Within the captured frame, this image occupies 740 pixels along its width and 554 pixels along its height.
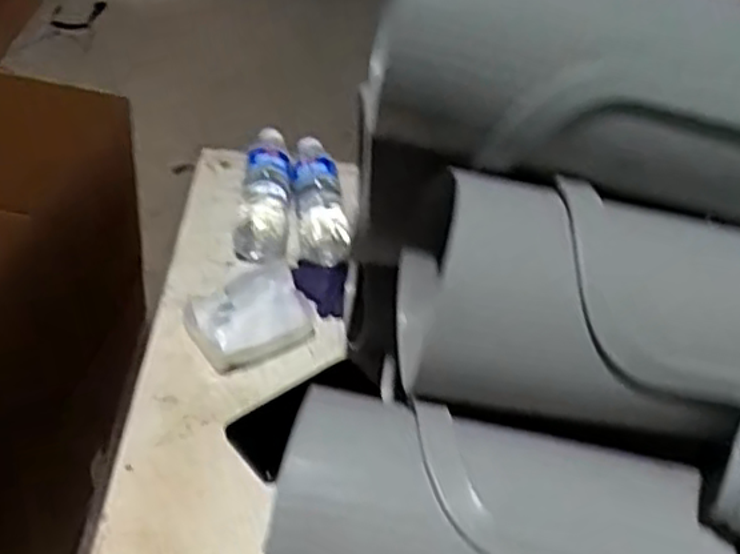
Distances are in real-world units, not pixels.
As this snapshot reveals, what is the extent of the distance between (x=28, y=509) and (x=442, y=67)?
798mm

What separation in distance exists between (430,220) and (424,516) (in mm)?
244

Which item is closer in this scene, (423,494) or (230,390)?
(423,494)

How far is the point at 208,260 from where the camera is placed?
97.4 cm

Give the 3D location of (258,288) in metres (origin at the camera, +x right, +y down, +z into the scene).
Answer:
(-0.124, 0.013, 0.856)

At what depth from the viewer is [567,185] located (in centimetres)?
53.6

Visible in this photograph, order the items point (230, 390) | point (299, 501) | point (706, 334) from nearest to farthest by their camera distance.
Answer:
point (299, 501), point (706, 334), point (230, 390)

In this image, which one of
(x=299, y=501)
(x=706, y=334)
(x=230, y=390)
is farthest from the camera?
(x=230, y=390)

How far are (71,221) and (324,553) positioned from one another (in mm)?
864

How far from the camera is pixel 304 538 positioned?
19.24 inches

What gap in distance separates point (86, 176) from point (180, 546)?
70.8cm

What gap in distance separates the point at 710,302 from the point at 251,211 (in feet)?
1.987

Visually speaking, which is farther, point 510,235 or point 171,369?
point 171,369

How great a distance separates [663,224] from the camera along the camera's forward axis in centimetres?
55.8

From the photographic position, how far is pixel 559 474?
55.3 centimetres

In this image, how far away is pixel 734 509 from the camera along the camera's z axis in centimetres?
48.2

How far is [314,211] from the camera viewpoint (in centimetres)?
97.8

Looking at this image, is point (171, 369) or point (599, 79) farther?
point (171, 369)

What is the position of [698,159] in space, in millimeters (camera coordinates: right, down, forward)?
(217, -78, 523)

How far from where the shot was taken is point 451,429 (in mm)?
550

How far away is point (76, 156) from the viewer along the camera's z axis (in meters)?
1.171

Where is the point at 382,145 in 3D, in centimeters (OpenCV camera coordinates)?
(0.9, -9.9, 58.2)

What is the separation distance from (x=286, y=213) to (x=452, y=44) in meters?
0.537
